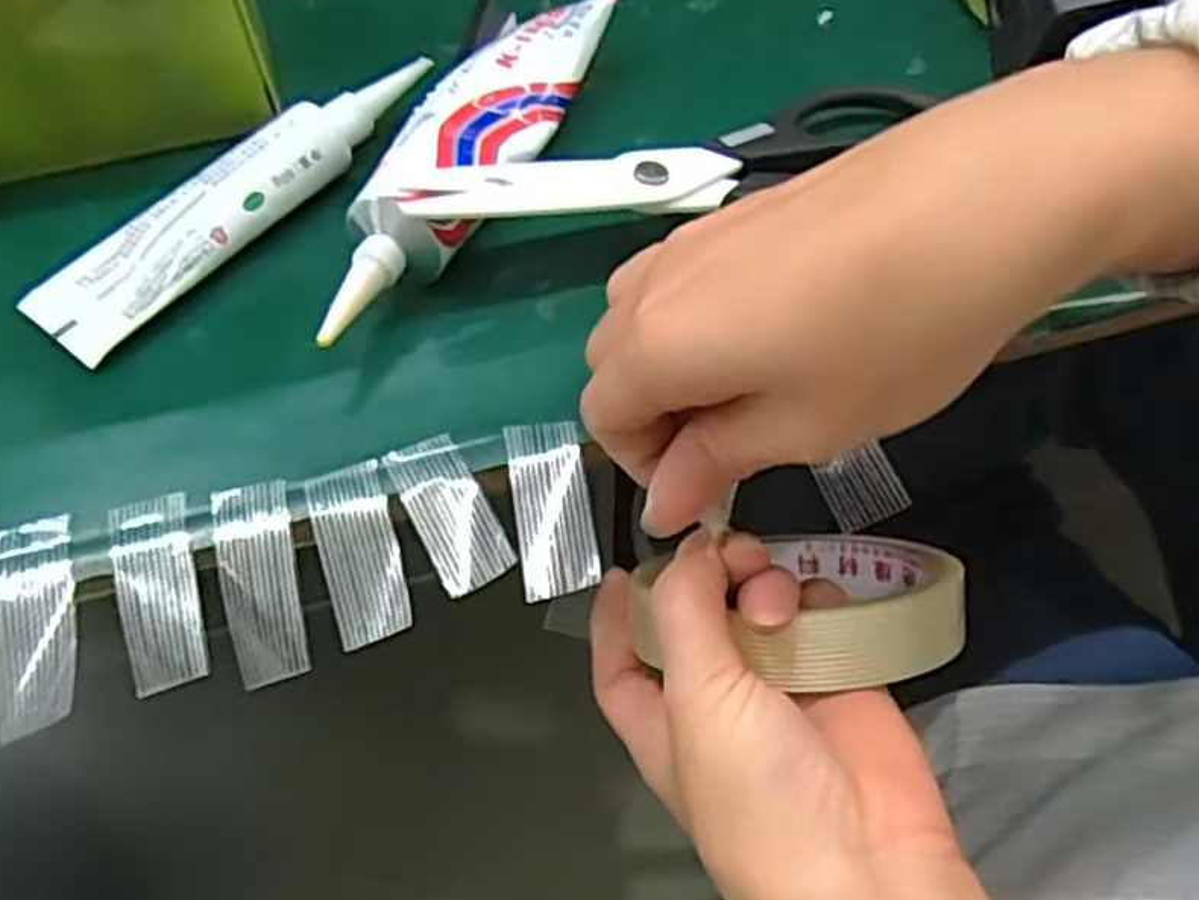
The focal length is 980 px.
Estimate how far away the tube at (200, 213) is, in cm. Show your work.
Edge pixels: (58, 347), (423, 58)
True size ≈ 15.0 cm
Size in pixels = √((423 − 58)² + (347 − 58)²) = 466 px
Depth = focal length × true size ÷ size in pixels = 980 × 15.0 ÷ 466 = 31.5 cm
